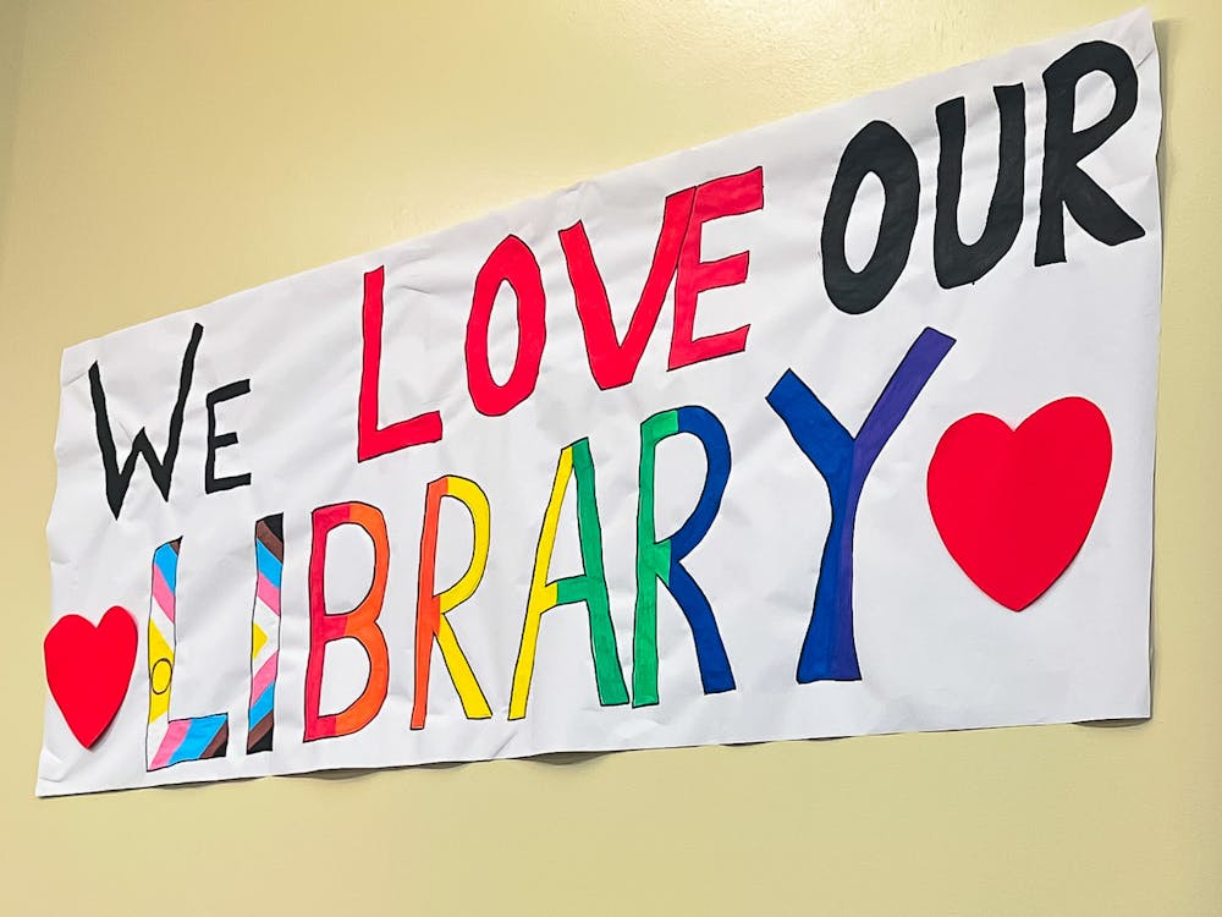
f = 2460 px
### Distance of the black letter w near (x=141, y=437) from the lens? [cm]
About 461.7 centimeters.

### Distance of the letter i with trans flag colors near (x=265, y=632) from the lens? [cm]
About 431.3 centimeters.

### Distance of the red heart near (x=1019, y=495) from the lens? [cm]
About 348.7 centimeters.

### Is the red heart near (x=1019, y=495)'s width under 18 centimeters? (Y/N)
N.

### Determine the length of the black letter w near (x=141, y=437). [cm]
About 38.8 centimeters.

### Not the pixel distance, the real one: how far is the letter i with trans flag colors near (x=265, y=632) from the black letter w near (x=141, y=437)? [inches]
About 21.1 inches.

